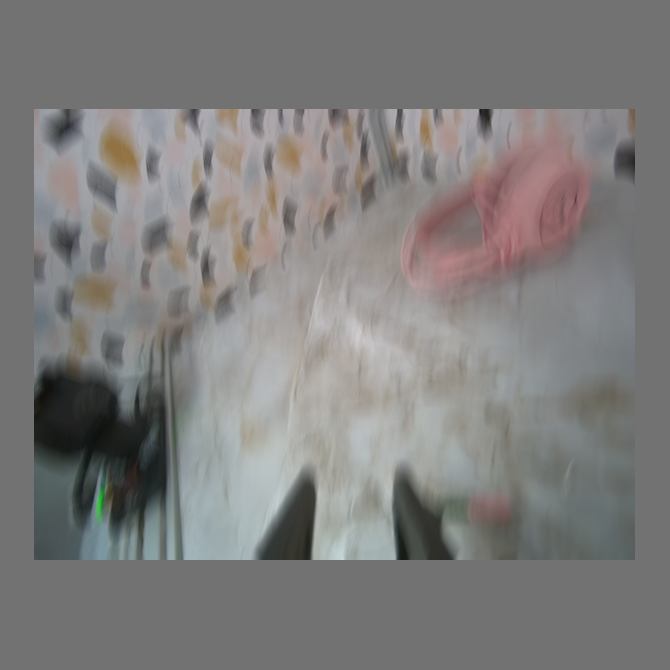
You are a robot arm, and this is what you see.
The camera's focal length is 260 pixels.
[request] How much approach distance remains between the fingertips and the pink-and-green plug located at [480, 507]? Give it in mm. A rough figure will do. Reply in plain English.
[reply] Still 59 mm.
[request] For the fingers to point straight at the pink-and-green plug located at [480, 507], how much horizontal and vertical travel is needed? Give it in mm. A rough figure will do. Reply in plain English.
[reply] It needs 98 mm to the right and 110 mm down.
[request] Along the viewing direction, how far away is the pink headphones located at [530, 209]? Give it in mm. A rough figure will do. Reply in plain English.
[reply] Looks like 276 mm.
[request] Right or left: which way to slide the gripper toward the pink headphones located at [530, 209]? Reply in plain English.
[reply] That's right.
